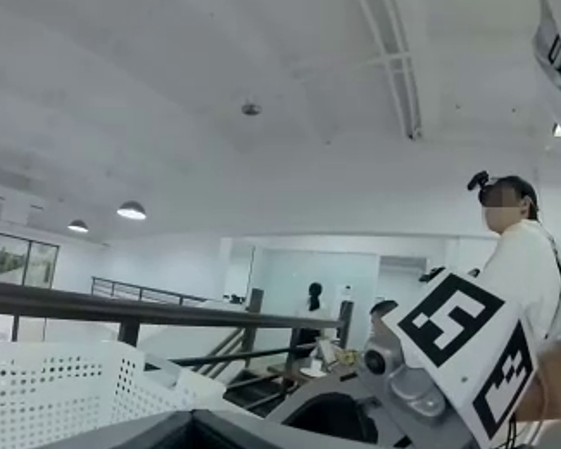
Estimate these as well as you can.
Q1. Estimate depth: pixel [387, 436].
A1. 0.14 metres

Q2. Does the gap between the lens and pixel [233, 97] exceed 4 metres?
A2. No

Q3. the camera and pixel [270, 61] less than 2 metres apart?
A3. No

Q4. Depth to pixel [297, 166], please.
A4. 4.18 metres

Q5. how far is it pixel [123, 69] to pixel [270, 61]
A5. 1.75 metres

